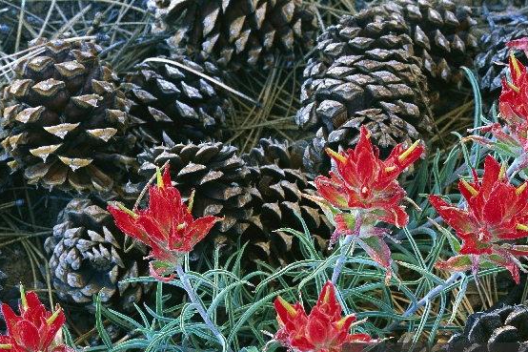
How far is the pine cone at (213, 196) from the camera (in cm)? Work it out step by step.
Endpoints: (155, 147), (245, 230)
Real size ≈ 7.2 cm
Apparent size = √((245 − 155)² + (230 − 147)²) = 122 px
Focal length ≈ 2310 px
Depth = focal length × real size / apparent size = 2310 × 7.2 / 122 = 136.3 cm
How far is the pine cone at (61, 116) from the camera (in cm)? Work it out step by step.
Endpoints: (65, 39), (65, 190)
Real size ≈ 8.9 cm
Apparent size = 190 − 39 = 151 px
Depth = focal length × real size / apparent size = 2310 × 8.9 / 151 = 136.2 cm
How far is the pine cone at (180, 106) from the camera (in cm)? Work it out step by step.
Endpoints: (120, 90), (226, 90)
Real size ≈ 6.4 cm
Apparent size = 226 − 120 = 106 px
Depth = focal length × real size / apparent size = 2310 × 6.4 / 106 = 139.5 cm
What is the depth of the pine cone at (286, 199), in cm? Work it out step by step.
Endpoints: (276, 139), (276, 267)
Real size ≈ 7.5 cm
Apparent size = 267 − 139 = 128 px
Depth = focal length × real size / apparent size = 2310 × 7.5 / 128 = 135.4 cm
